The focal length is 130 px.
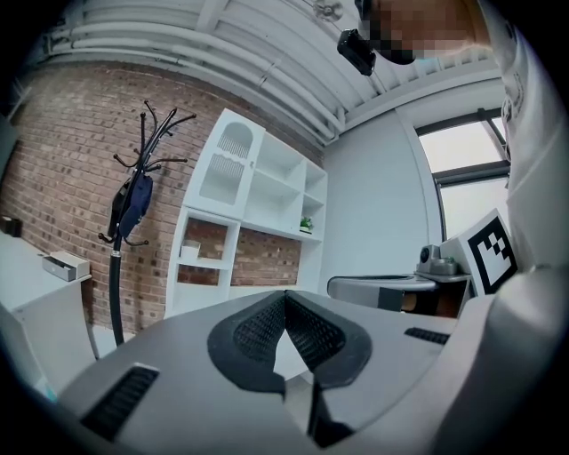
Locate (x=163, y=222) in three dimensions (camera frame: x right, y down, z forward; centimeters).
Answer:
(-76.8, -1.6, 69.5)

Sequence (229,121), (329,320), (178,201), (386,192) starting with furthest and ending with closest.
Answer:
(386,192) → (178,201) → (229,121) → (329,320)

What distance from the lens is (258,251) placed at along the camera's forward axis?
3.545 ft

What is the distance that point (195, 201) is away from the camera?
1.821 ft

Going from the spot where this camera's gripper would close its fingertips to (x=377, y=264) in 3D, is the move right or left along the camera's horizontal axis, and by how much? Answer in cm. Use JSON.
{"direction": "right", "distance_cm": 76.7}

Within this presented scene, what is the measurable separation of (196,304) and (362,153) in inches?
77.24

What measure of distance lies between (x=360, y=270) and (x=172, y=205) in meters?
1.532

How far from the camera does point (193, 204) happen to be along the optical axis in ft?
1.803

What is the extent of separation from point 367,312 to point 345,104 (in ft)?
6.996

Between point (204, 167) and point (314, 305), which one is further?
point (204, 167)

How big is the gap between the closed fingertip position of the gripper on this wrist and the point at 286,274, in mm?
1195

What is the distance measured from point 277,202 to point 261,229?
0.319m

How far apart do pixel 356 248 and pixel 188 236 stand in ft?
4.441

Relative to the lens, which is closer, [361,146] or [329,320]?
[329,320]

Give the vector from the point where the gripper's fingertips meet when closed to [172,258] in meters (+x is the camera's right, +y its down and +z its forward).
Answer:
(-0.500, 0.093, 0.378)

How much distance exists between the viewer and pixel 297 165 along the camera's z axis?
111.7cm

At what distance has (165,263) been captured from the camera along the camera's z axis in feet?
2.244

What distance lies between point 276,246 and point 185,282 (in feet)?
2.501

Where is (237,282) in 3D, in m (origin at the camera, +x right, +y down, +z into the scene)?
(-0.349, 0.433, 0.953)

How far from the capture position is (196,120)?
31.98 inches

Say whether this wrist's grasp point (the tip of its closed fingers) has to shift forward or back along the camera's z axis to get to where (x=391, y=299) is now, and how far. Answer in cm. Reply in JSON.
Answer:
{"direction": "back", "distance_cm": 2.1}

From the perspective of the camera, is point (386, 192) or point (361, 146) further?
point (361, 146)

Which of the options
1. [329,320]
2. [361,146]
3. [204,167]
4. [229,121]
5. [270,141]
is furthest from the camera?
[361,146]

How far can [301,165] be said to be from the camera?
1.076 m

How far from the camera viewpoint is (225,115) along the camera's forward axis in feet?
2.134

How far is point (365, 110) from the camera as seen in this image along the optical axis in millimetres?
1172

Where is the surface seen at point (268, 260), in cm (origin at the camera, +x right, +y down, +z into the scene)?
(-12.8, 30.7, 113.4)
